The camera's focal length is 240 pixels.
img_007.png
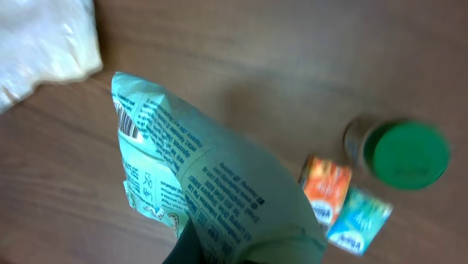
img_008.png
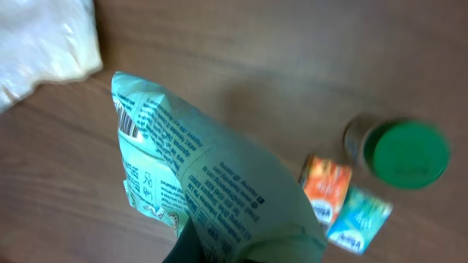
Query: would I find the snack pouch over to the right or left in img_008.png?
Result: right
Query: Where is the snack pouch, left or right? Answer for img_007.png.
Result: right
